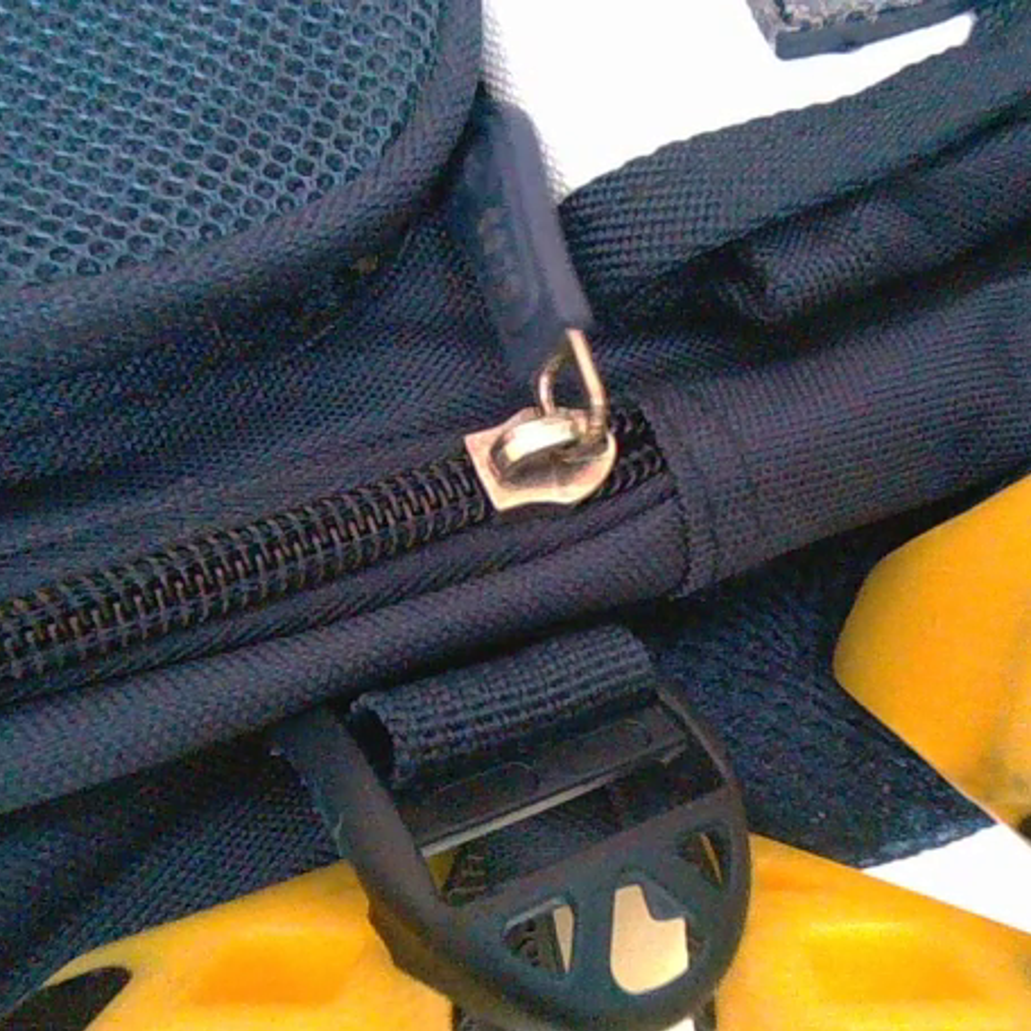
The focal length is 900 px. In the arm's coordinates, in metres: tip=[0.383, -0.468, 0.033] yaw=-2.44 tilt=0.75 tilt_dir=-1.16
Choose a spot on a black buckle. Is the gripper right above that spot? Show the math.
Black buckle: at (681, 846)
Going straight down, the gripper lands at: (583, 873)
Offset right in the image ~ 0.001 m
Offset up in the image ~ 0.004 m
Image right, in the arm's axes = (cos(yaw), sin(yaw)) = (cos(-2.44), sin(-2.44)) = (-0.764, -0.645)
Image up, in the arm's axes = (-sin(yaw), cos(yaw)) = (0.645, -0.764)
Move = offset right * image right + offset up * image up = 0.001 * (-0.764, -0.645) + 0.004 * (0.645, -0.764) = (0.002, -0.004) m
New position = tip + move = (0.383, -0.468) + (0.002, -0.004) = (0.385, -0.472) m
Distance to move = sqrt(0.002**2 + (-0.004)**2) = 0.004 m
Lined up (within 0.02 m)? 0.004 < 0.02, so yes
